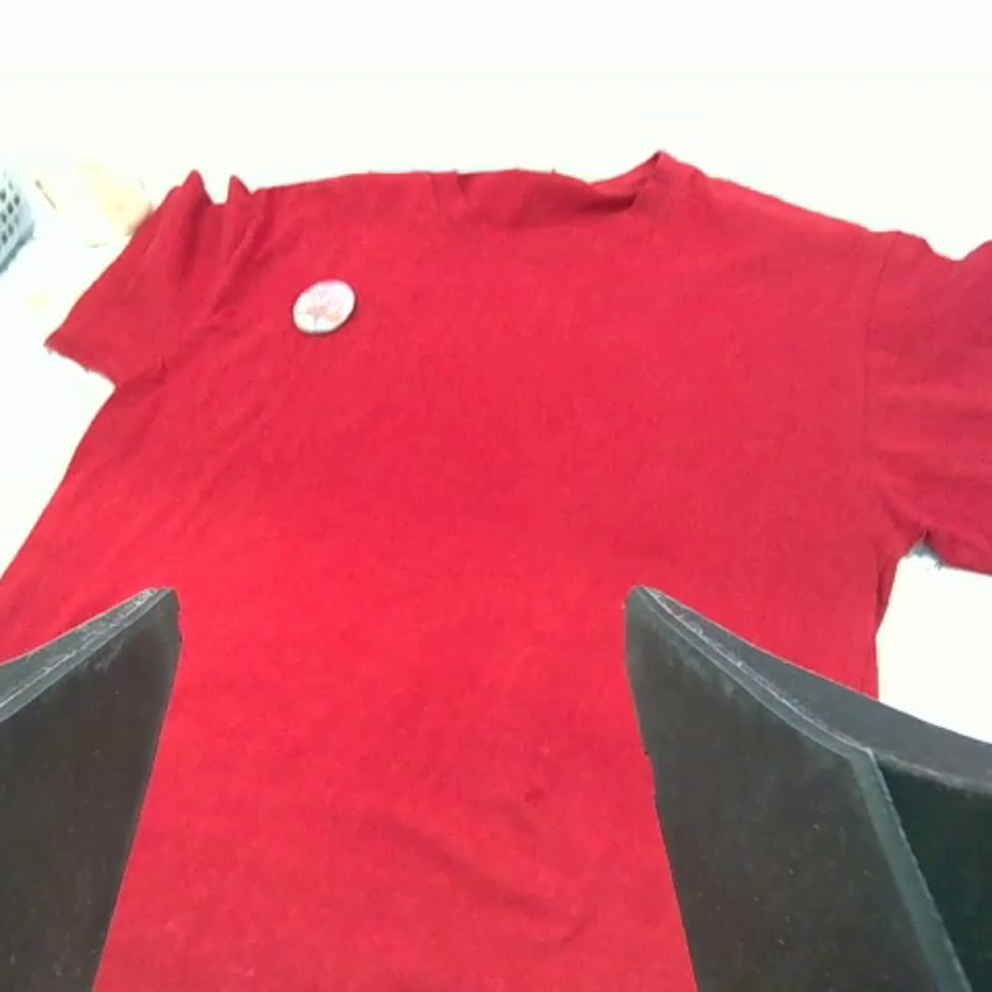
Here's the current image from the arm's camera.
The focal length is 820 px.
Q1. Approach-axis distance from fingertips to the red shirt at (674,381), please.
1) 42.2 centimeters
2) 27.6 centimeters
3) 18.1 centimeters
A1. 2) 27.6 centimeters

